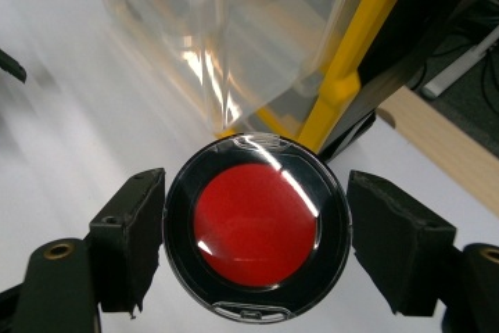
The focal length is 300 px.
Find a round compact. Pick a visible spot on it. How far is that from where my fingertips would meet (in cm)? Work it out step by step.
Where the fingertips would meet: at (248, 189), depth ~ 11.2 cm
Round compact: at (257, 221), depth ~ 8.2 cm
Ahead = object depth - fingertip depth = 8.2 - 11.2 = -3.0 cm
Right of the fingertips ~ 0.0 cm
Down from the fingertips ~ 0.7 cm
Distance = sqrt(ahead**2 + right**2 + down**2) = sqrt((-3.0)**2 + 0.0**2 + 0.7**2) = 3.1 cm
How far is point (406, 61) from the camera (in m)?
0.217
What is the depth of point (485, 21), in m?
1.439
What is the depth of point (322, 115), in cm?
20.7
